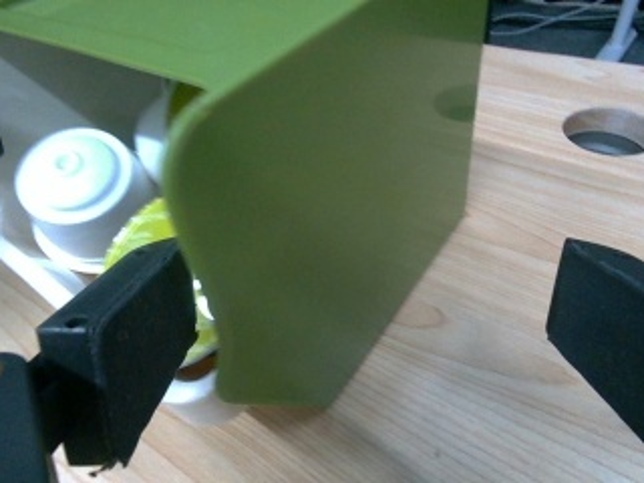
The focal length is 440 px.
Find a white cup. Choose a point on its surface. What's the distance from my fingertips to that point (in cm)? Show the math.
Where the fingertips would meet: pixel (361, 274), depth: about 11.2 cm
White cup: pixel (83, 186), depth: about 14.2 cm
Ahead = object depth - fingertip depth = 14.2 - 11.2 = 3.0 cm
Right of the fingertips: about -8.8 cm
Down from the fingertips: about -2.7 cm
Distance = sqrt(ahead^2 + right^2 + down^2) = sqrt(3.0^2 + (-8.8)^2 + (-2.7)^2) = 9.7 cm
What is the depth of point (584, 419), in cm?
14.7
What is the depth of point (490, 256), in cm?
20.0
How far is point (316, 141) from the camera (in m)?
0.097
